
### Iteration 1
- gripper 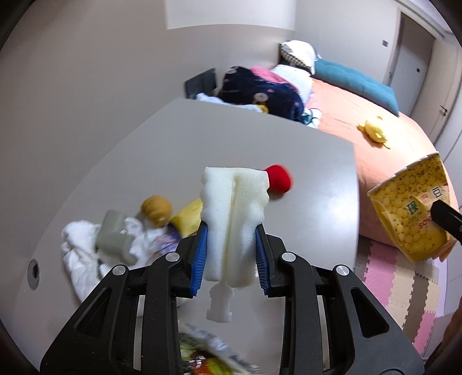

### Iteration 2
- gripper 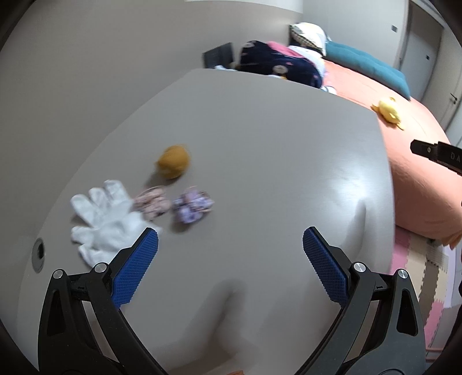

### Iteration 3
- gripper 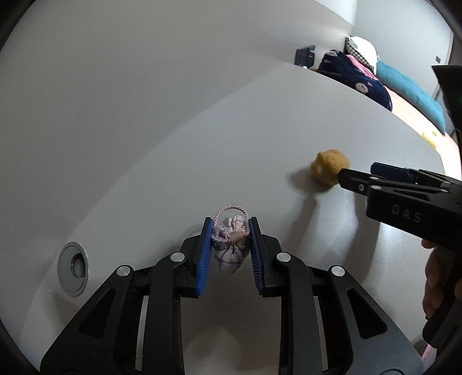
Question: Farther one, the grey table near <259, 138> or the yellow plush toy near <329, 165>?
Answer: The grey table.

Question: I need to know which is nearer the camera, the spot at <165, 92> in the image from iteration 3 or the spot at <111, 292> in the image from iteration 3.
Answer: The spot at <111, 292> in the image from iteration 3.

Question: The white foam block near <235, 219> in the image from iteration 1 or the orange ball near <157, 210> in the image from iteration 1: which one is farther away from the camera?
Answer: The orange ball.

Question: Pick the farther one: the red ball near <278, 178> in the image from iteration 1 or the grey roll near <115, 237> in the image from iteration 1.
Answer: The red ball.

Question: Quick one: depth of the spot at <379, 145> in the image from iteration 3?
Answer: 211 mm.

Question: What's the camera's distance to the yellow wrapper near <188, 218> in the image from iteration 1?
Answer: 208 mm.

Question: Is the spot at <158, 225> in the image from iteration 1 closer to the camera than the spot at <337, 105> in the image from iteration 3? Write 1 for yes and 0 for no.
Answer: 1

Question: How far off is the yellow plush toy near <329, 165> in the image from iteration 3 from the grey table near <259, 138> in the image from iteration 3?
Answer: 92 mm.

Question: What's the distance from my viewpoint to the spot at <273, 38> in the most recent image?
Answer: 268 mm.

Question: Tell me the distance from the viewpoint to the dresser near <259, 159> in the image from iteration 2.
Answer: 225 mm.

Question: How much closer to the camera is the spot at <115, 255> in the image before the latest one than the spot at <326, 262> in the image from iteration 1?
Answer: 43 mm.

